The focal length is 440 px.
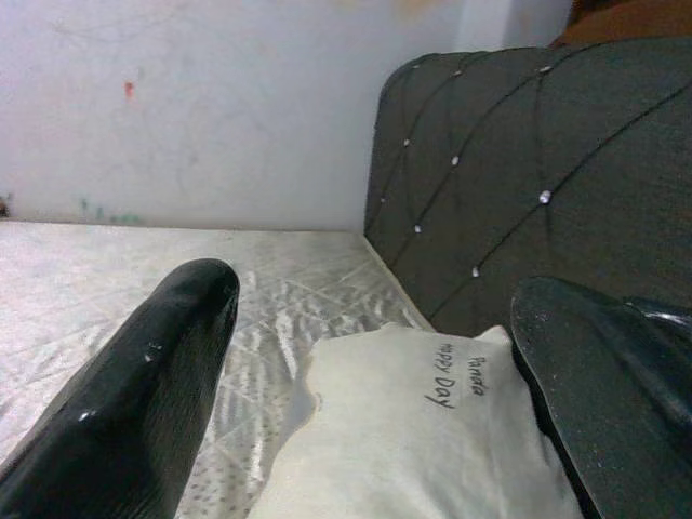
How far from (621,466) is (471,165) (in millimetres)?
763

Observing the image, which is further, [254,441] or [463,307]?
[463,307]

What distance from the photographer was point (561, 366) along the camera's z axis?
0.275ft

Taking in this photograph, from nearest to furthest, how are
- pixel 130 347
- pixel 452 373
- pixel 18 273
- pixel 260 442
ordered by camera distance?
pixel 130 347, pixel 452 373, pixel 260 442, pixel 18 273

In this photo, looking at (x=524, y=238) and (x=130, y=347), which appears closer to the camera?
(x=130, y=347)

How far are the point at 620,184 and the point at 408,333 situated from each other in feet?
1.094

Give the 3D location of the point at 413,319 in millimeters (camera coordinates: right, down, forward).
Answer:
(137, 132, 955)

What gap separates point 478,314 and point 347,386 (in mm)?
333

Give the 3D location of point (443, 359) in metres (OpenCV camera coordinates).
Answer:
(0.120, 0.130, 0.564)

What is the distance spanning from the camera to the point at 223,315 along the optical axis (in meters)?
0.092

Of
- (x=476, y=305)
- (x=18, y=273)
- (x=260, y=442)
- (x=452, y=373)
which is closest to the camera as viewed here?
(x=452, y=373)

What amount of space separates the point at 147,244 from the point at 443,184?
791mm

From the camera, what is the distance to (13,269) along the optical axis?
3.167 ft

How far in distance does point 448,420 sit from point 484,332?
256 millimetres

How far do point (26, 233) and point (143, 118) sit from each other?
0.429m

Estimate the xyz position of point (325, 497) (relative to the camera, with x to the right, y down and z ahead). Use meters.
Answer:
(-0.021, 0.203, 0.370)

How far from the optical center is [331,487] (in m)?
0.378

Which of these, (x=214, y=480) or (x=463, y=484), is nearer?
(x=463, y=484)

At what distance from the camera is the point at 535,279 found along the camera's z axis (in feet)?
0.317

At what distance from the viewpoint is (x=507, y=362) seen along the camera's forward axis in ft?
1.920

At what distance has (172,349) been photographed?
0.067 metres

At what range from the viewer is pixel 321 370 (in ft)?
1.884

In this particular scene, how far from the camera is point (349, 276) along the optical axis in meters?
1.117
